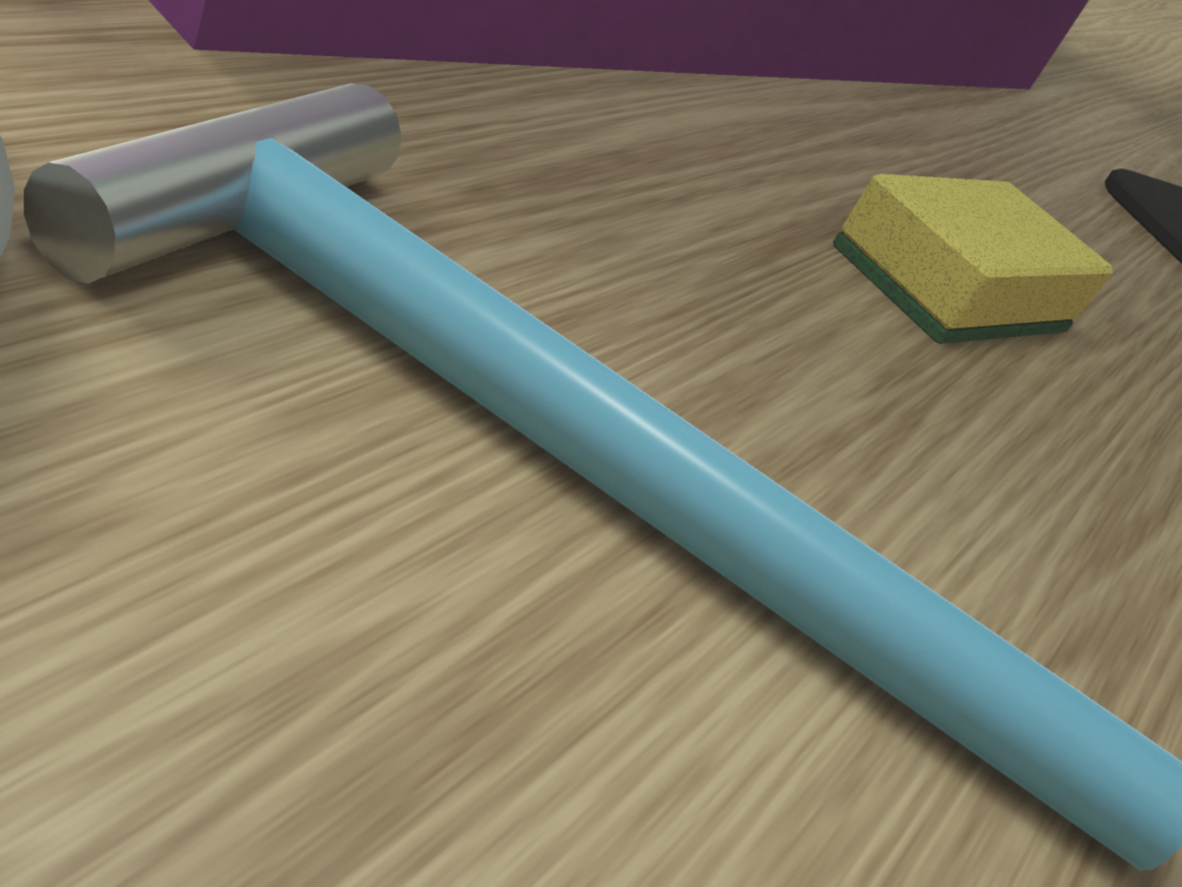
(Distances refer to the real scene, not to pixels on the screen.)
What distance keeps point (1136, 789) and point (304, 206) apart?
22.9 cm

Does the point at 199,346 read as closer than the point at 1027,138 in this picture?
Yes

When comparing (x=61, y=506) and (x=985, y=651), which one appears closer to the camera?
(x=61, y=506)

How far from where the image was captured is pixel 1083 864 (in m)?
0.275

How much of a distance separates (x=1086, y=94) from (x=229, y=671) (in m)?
0.825

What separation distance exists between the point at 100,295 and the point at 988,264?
0.294 m

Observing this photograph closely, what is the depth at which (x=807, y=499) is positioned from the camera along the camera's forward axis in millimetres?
340

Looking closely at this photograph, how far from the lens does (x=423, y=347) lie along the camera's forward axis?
0.301 metres

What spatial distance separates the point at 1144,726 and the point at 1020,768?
7.0 centimetres

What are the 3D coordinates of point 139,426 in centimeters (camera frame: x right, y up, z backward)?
(-9.2, 0.4, -25.8)

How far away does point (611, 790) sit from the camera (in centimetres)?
23.6

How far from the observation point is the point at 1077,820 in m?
0.275

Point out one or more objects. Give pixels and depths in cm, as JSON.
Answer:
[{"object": "hammer", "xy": [600, 434], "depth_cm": 28.9}]

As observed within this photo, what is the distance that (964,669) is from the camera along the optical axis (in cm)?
27.4

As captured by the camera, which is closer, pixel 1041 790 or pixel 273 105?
pixel 1041 790

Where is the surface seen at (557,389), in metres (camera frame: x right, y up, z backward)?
(-0.008, 0.012, -0.292)

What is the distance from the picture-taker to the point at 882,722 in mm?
283

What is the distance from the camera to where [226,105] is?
0.372 meters
